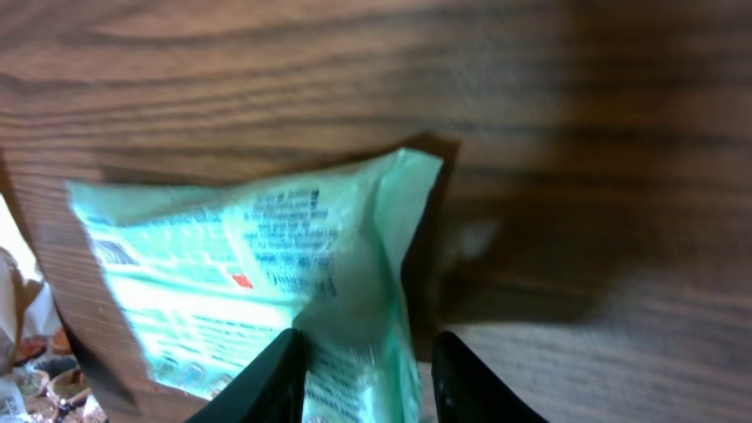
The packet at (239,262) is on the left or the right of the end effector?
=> left
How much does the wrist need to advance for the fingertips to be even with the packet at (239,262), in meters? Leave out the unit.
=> 0.007
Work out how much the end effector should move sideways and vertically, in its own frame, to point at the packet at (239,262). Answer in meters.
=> left 0.032 / up 0.021
